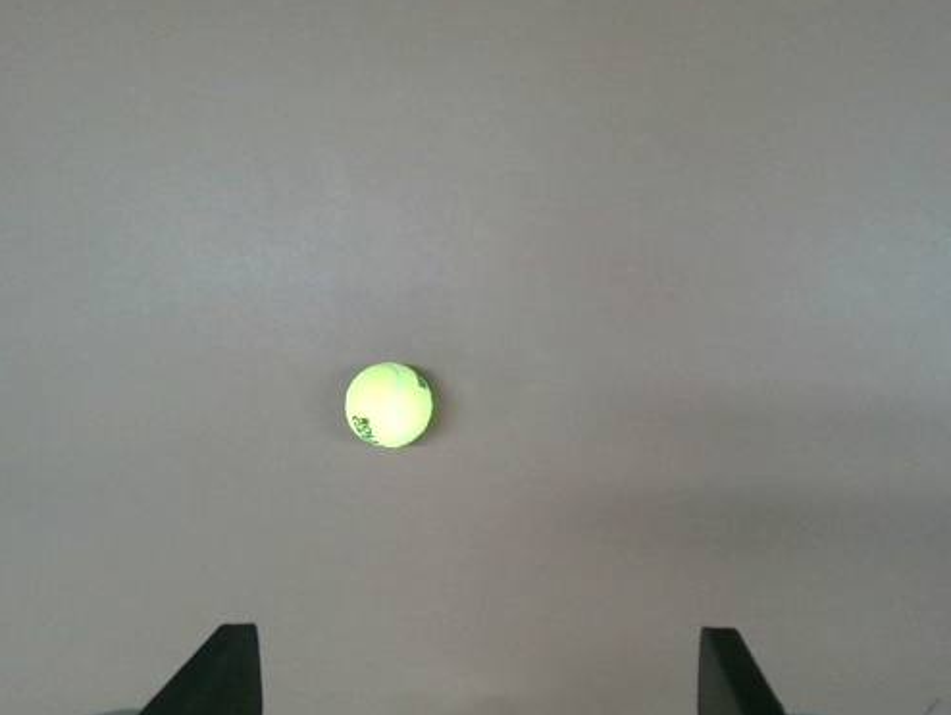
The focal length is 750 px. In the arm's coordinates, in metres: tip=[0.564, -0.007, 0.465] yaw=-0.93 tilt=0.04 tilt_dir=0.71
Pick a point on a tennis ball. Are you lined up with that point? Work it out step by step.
Tennis ball: pixel (389, 403)
Where the gripper would land: (516, 433)
Error right in the image ≈ -0.096 m
Error up in the image ≈ 0.030 m
Image right, in the arm's axes = (cos(yaw), sin(yaw)) = (cos(-0.93), sin(-0.93)) = (0.598, -0.802)
Image up, in the arm's axes = (-sin(yaw), cos(yaw)) = (0.802, 0.598)
Move = error right × image right + error up × image up = -0.096 × (0.598, -0.802) + 0.030 × (0.802, 0.598) = (-0.033, 0.095) m
New position = tip + move = (0.564, -0.007) + (-0.033, 0.095) = (0.531, 0.088) m
Distance to move = √((-0.033)² + 0.095²) = 0.101 m
Lined up (within 0.02 m)? 0.101 ≥ 0.02, so no
